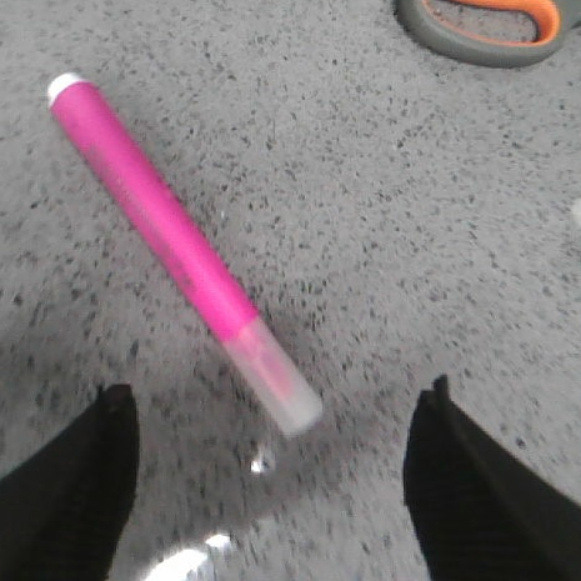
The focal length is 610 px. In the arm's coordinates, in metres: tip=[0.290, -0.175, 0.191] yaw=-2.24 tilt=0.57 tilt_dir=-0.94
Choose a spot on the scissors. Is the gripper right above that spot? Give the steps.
Scissors: at (557, 6)
Where the gripper would land: (226, 408)
Gap right in the picture ≈ 0.124 m
Gap up in the picture ≈ 0.156 m
Picture right, in the arm's axes = (cos(yaw), sin(yaw)) = (cos(-2.24), sin(-2.24)) = (-0.620, -0.784)
Picture up, in the arm's axes = (-sin(yaw), cos(yaw)) = (0.784, -0.620)
Move = gap right × picture right + gap up × picture up = 0.124 × (-0.620, -0.784) + 0.156 × (0.784, -0.620) = (0.045, -0.194) m
Target = tip + move = (0.290, -0.175) + (0.045, -0.194) = (0.335, -0.369) m
Length of the move = √(0.045² + (-0.194)²) = 0.199 m
Lined up (within 0.02 m)? 0.199 ≥ 0.02, so no
